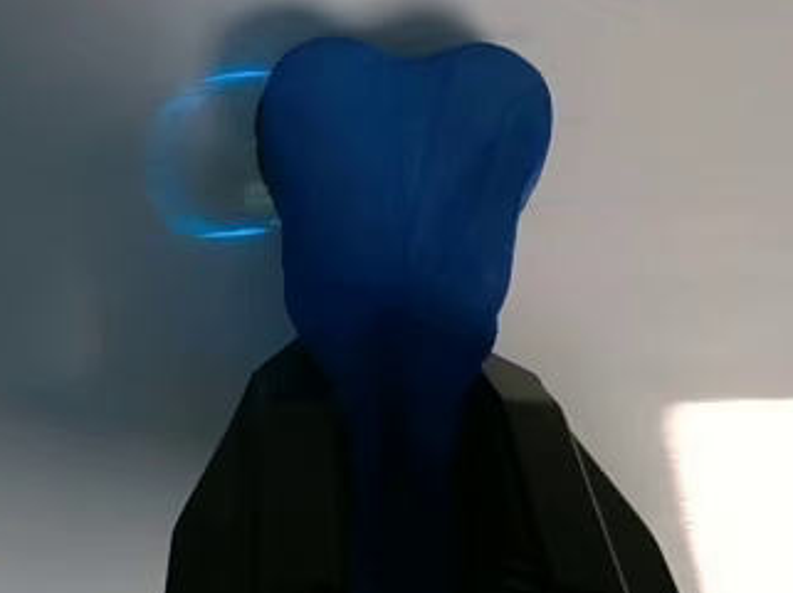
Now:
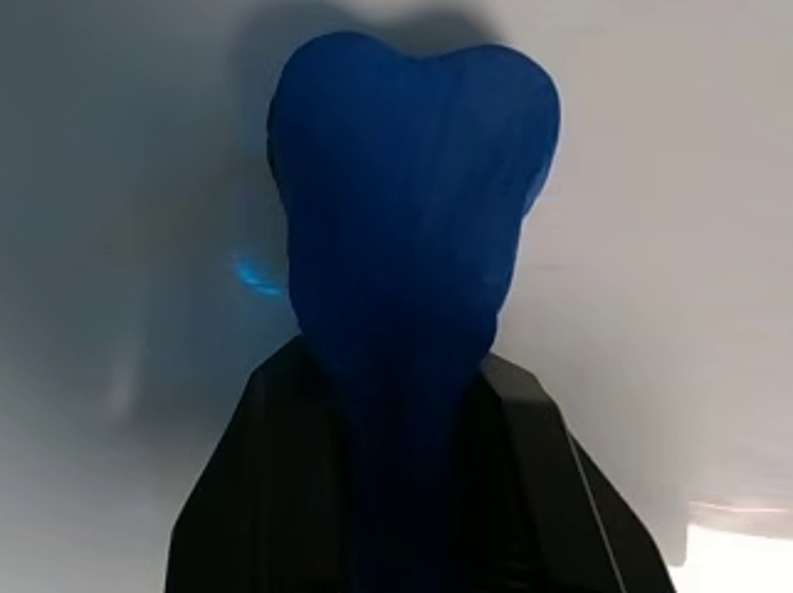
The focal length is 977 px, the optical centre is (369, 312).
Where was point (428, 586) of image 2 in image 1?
on the gripper
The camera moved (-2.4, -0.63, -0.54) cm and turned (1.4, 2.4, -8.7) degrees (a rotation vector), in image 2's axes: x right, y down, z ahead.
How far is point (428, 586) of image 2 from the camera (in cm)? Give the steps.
Match in image 1: it moves with the camera, so can't triangulate
Depth ≈ 12.4 cm
